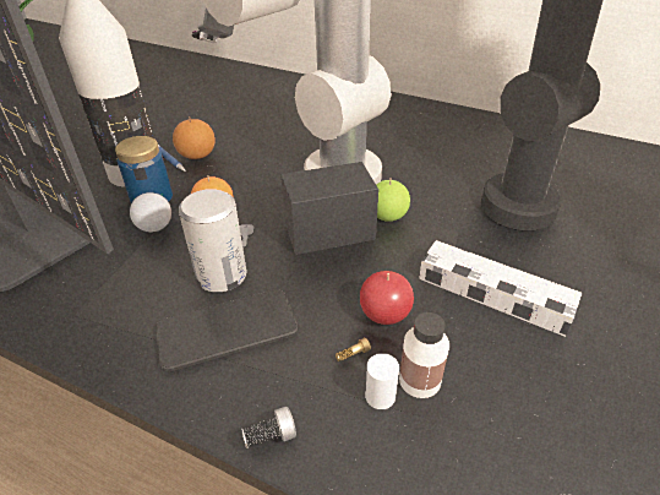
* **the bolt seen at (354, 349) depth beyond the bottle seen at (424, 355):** 0.078 m
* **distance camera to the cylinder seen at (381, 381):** 0.497 m
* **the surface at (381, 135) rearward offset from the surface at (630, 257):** 0.268 m
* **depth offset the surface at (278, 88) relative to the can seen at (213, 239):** 0.532 m
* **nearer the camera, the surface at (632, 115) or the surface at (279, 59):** The surface at (632, 115)
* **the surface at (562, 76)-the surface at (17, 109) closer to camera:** The surface at (17, 109)
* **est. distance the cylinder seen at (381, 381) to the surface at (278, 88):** 0.816 m
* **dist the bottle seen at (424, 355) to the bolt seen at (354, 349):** 0.102 m
